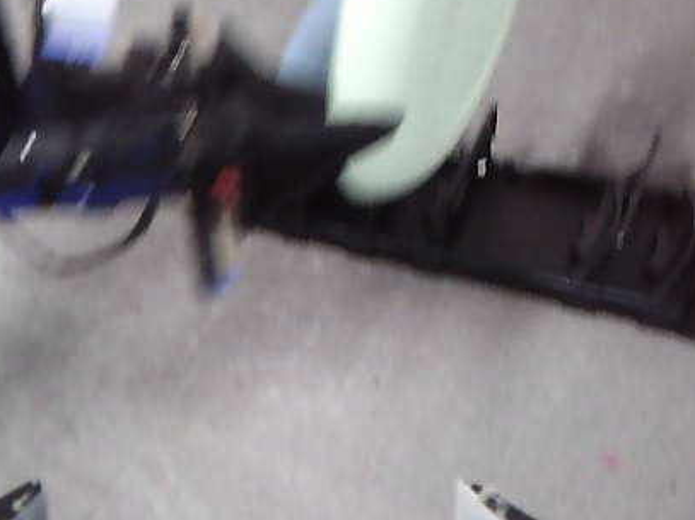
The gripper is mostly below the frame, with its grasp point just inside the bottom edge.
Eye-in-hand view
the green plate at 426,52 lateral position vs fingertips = right: 77 mm
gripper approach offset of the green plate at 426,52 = 281 mm
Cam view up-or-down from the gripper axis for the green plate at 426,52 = up
